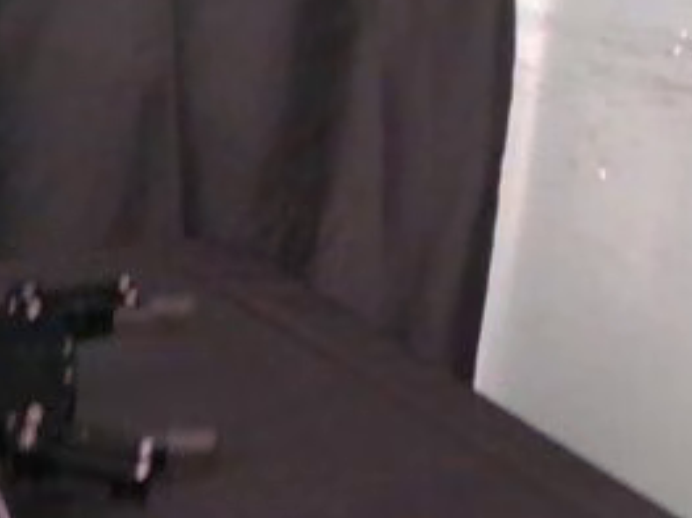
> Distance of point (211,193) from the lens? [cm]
about 92.4 centimetres
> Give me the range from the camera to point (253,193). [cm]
about 94.1 centimetres
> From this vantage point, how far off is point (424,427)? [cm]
about 61.5 centimetres
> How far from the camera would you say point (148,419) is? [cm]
about 60.7 centimetres
